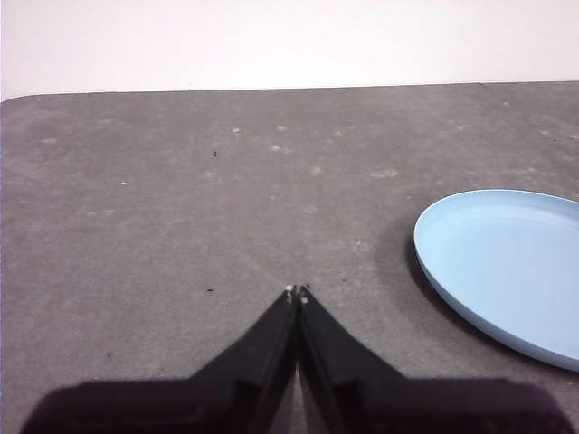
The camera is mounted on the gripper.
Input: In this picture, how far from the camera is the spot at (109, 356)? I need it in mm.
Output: 254 millimeters
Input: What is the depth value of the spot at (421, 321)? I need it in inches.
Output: 11.3 inches
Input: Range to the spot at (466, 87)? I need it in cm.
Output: 79.7 centimeters
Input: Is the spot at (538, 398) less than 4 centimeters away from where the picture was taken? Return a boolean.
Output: false
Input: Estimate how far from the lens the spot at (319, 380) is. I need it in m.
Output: 0.084 meters
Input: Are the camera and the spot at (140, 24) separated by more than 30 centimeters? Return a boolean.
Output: true
